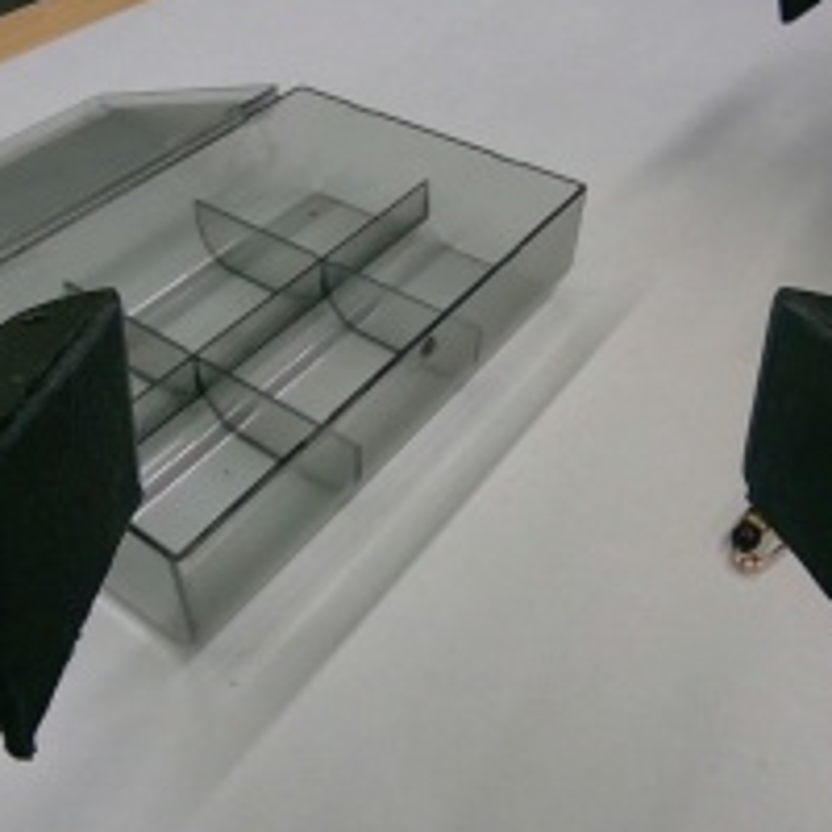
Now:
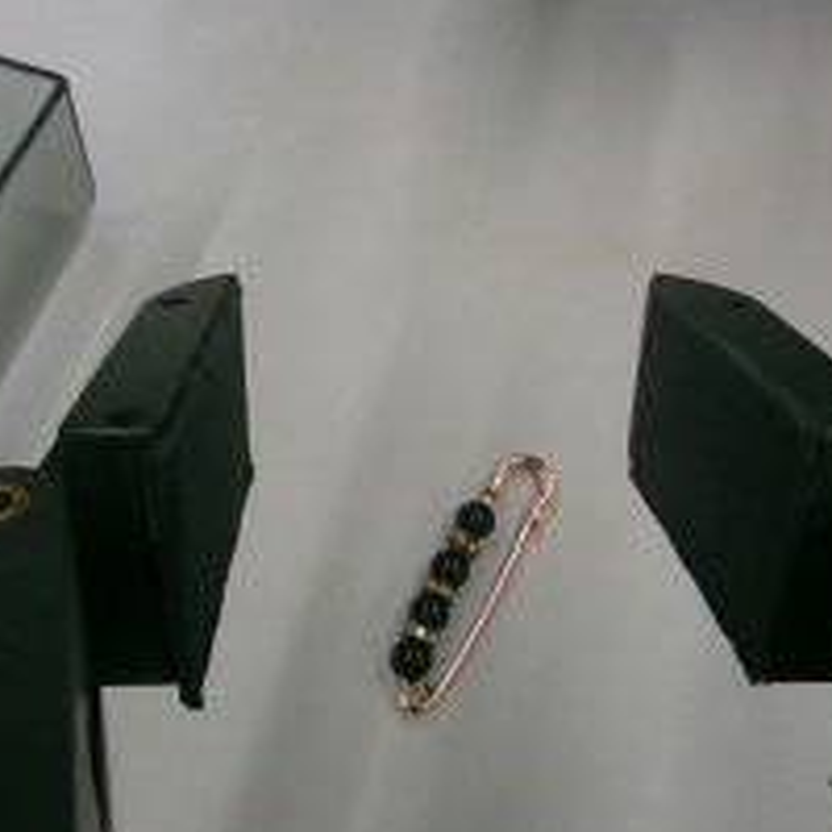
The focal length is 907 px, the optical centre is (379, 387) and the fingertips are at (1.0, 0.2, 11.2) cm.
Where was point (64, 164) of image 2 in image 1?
[557, 245]
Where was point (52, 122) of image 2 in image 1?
[565, 213]
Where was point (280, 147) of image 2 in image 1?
[682, 273]
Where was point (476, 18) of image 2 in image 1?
[831, 221]
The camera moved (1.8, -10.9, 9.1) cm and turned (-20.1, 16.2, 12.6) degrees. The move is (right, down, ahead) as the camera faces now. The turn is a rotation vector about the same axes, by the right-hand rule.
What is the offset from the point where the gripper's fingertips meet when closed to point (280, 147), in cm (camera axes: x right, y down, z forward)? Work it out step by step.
Match in image 1: (682, 273)
Lens distortion: small
Corrected for the turn = (682, 273) rotated by (20.1, -16.2, -12.6) degrees = (363, -107)
Parallax in y = -107 - 147 = -254 px
Pixels from centre = -107 - 387 = -494 px
Depth = (focal length * move down - pixels from centre * move ahead) / parallax = (907 * (-10.9) - (-494) * 9.1) / (-254) = (-9886.3 - (-4495.4)) / (-254) = -5390.9 / (-254) = 21.2 cm
Right of the camera = (x - centre x) * depth / focal length = (280 - 379) * 21.2 / 907 = -2.3 cm
Down from the camera = (y - centre y) * depth / focal length = (147 - 387) * 21.2 / 907 = -5.6 cm
From the fingertips = (right, down, depth) - fingertips = (-2.3, -5.6, 21.2) - (1.0, 0.2, 11.2) = (-3.3, -5.8, 10.0) cm
Would the fingertips close on that exact spot? no
